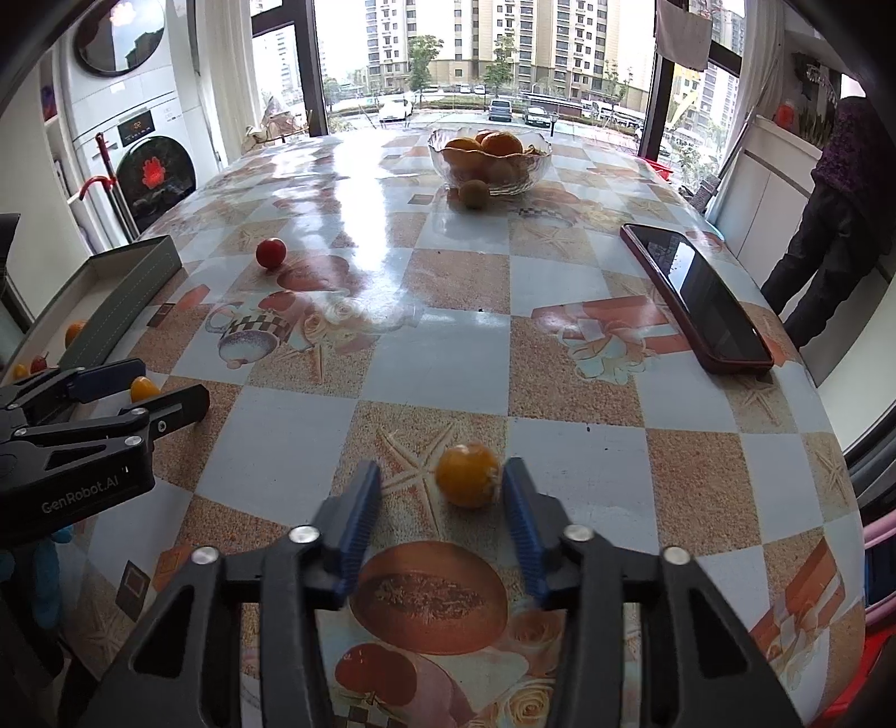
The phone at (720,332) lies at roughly 16.4 cm from the camera.
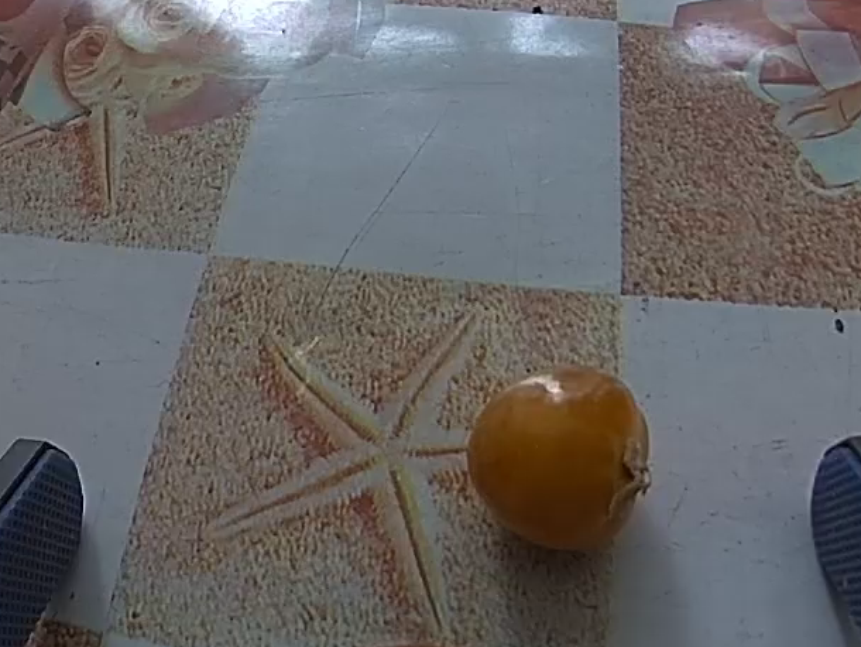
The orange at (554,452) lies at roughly 9.8 cm from the camera.
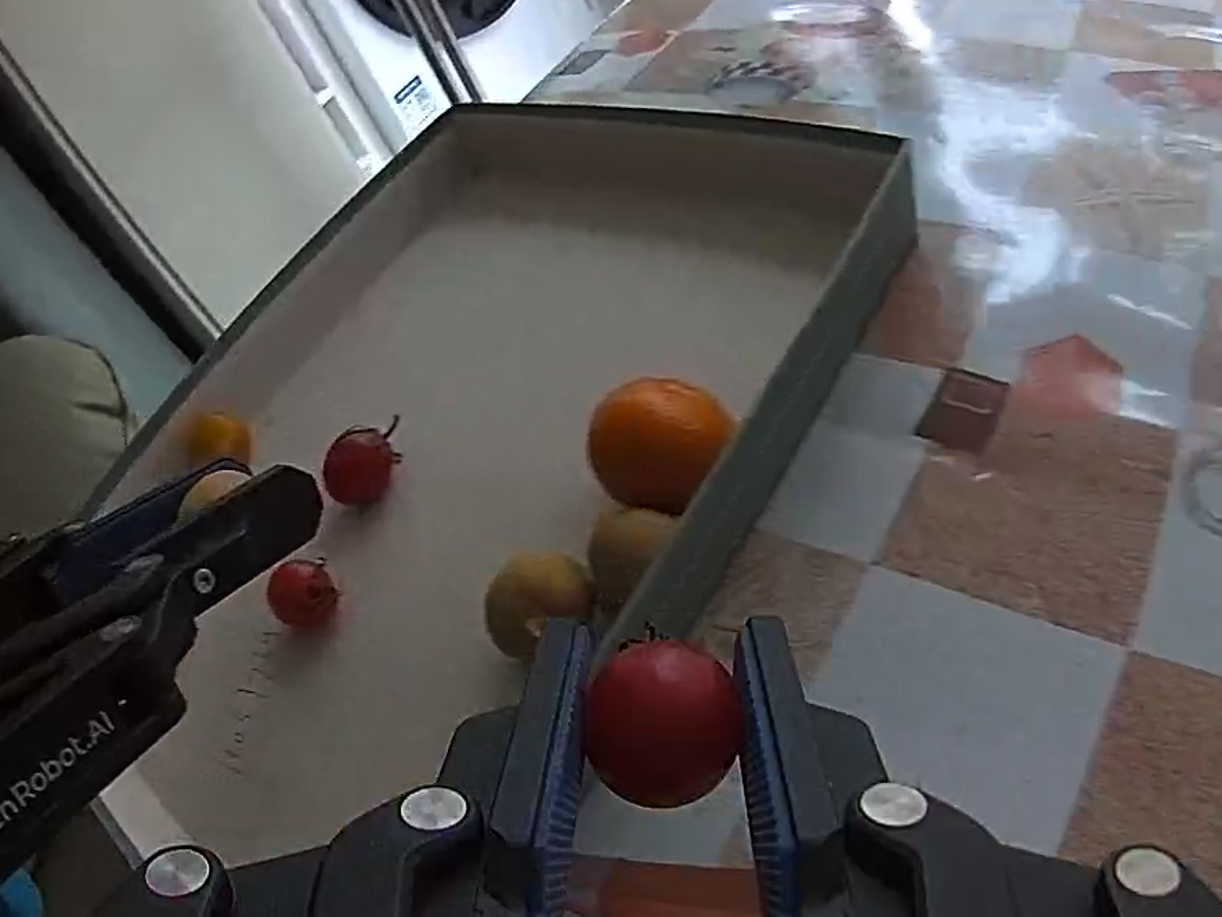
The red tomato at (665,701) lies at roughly 10.2 cm from the camera.
